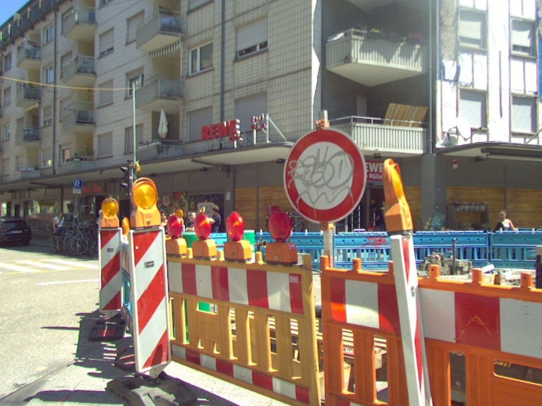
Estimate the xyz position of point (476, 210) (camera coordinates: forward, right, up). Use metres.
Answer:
(2.20, 0.91, -0.03)

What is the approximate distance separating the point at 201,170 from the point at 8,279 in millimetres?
9548

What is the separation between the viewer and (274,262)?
6766mm

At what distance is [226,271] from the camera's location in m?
13.6

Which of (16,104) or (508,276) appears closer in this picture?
(508,276)

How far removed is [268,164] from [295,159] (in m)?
1.38

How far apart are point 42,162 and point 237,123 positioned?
772 inches

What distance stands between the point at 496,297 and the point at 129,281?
819cm

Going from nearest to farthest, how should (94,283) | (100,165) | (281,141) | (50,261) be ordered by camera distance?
(94,283) < (281,141) < (50,261) < (100,165)

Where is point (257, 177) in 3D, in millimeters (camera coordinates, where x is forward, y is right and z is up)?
(17433, -523, 903)

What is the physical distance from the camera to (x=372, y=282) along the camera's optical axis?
39.0 ft

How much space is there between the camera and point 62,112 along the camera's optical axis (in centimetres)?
2628

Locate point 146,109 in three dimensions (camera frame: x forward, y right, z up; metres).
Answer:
(20.58, -5.61, 4.10)

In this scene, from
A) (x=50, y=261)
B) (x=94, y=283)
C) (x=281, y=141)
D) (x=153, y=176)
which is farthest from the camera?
(x=153, y=176)

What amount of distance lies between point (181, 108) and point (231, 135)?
520 centimetres

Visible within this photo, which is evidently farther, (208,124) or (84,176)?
(84,176)

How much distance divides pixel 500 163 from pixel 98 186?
18998 millimetres

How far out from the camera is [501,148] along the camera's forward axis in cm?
1478

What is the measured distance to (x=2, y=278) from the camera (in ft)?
37.1

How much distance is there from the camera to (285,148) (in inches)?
571

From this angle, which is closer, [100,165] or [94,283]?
[94,283]

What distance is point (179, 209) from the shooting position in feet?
66.7

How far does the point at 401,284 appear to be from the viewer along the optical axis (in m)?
11.6
